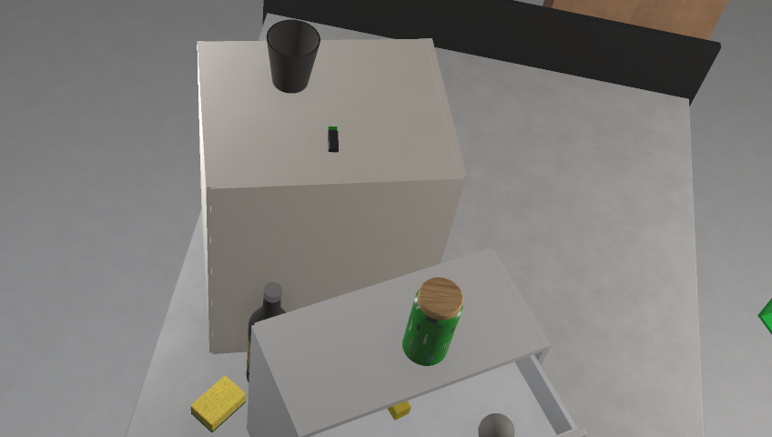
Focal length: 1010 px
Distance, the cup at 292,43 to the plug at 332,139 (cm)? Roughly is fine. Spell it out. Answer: eighteen centimetres
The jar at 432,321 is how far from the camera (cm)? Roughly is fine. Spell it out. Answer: one hundred forty-five centimetres
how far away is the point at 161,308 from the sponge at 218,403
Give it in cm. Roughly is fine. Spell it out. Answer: one hundred twenty-five centimetres
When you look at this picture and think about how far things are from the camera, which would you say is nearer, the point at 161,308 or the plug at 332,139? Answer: the plug at 332,139
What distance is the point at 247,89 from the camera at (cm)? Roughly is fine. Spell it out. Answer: one hundred sixty-five centimetres
